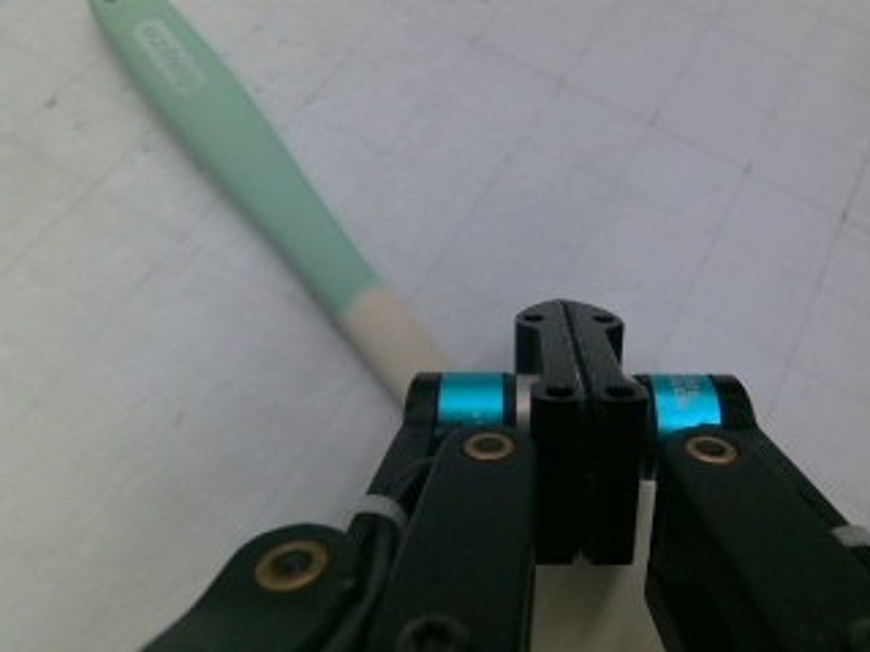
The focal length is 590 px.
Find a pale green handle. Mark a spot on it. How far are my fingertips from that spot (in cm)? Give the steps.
Where the fingertips would meet: pixel (556, 365), depth ≈ 11.4 cm
Pale green handle: pixel (207, 107), depth ≈ 12.9 cm
Forward = object depth − fingertip depth = 12.9 − 11.4 = 1.5 cm
Right of the fingertips ≈ -7.5 cm
Down from the fingertips ≈ -5.6 cm
Total distance = √(forward² + right² + down²) = √(1.5² + (-7.5)² + (-5.6)²) = 9.5 cm
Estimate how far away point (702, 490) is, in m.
0.063
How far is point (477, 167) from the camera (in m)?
0.131
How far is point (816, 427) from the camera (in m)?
0.113
